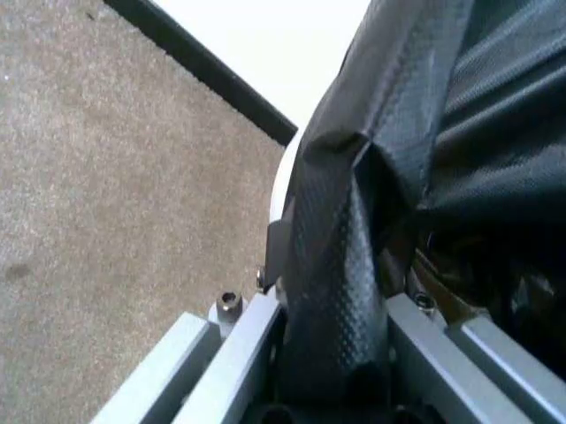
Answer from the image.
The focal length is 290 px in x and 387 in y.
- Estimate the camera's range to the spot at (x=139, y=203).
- 40.1 centimetres
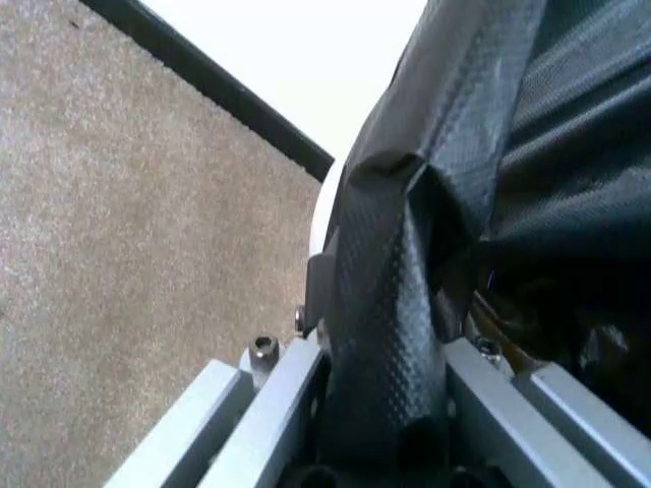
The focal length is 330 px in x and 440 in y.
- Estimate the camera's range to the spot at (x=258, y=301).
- 49.7 centimetres
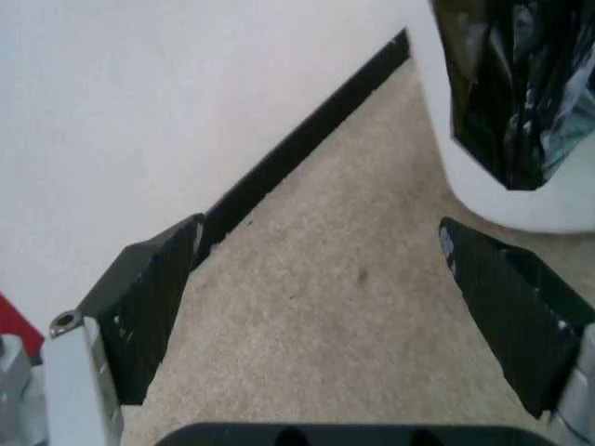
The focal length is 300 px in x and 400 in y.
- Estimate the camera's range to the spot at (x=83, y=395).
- 5.8 centimetres
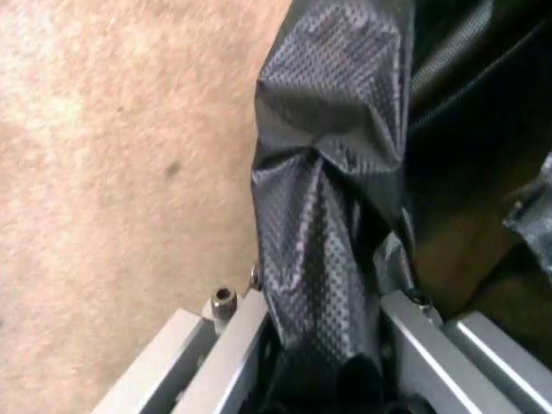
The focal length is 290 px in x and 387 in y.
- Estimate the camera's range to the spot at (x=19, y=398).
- 31.3 centimetres
